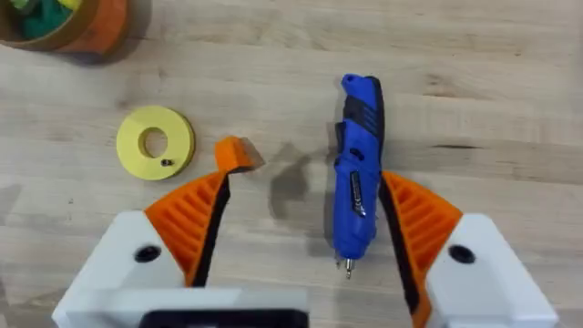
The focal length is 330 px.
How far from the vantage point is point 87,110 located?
414 millimetres

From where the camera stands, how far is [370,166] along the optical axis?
36.2 centimetres

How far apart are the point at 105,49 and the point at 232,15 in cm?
15.4

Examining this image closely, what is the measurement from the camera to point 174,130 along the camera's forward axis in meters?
0.393

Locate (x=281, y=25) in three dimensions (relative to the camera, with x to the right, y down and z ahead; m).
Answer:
(-0.017, -0.162, 0.406)

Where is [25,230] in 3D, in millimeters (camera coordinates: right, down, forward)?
(-338, 89, 415)

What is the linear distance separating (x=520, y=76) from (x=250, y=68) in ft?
1.058

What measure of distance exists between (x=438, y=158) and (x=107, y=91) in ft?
1.357

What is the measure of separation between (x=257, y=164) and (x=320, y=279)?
15.8 cm

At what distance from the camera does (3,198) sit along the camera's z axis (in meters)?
0.416

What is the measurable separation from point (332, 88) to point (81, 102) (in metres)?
0.311

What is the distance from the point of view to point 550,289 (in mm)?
392

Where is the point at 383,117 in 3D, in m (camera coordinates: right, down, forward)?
(0.097, -0.046, 0.372)

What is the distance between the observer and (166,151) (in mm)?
394

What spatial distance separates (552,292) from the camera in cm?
39.2

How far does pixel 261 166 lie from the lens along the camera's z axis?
406 mm

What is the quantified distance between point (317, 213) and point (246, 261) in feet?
0.343

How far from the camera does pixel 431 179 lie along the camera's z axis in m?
0.398
